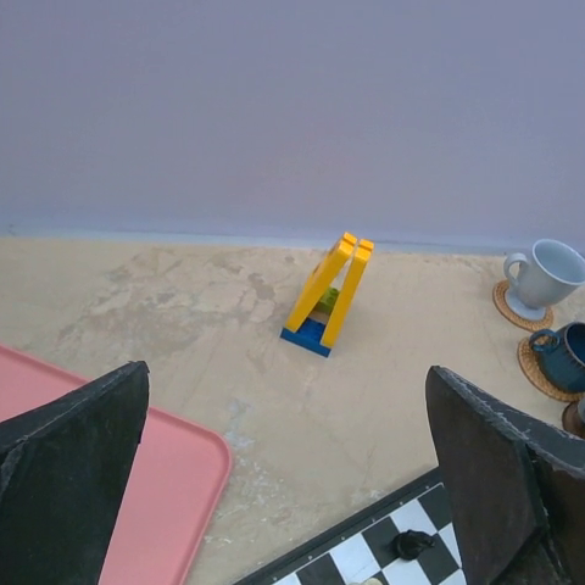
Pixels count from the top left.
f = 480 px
Input: Distance the end effector must still advance to come level with the chessboard seen at (x=355, y=551)? Report lengths in centimeters.
Output: 3.2
Input: How far apart sideways are the gripper tips and the chessboard seen at (x=355, y=551), and in what direction? Report lengths in centimeters. Positive means right.
Output: +4.7
